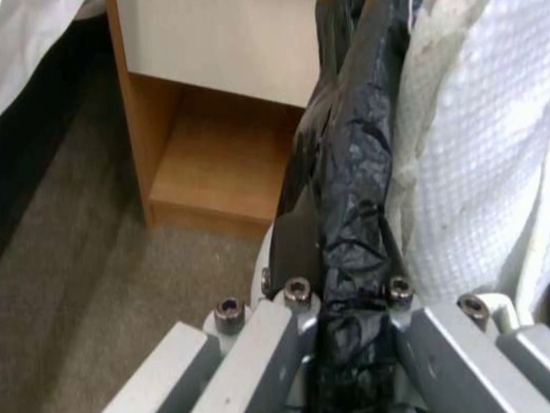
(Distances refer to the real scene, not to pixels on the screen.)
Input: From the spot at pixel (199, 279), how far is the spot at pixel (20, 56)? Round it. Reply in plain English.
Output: 42 centimetres or so.
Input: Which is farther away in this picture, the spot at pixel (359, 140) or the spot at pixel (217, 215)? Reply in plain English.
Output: The spot at pixel (217, 215) lies farther out.
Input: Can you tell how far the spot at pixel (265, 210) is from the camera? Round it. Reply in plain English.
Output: Roughly 66 centimetres.
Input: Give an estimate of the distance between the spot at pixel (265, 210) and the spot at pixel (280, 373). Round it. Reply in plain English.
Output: Just about 58 centimetres.
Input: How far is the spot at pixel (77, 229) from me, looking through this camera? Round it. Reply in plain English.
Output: Around 66 centimetres.
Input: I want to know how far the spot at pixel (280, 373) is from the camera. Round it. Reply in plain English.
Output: Roughly 8 centimetres.
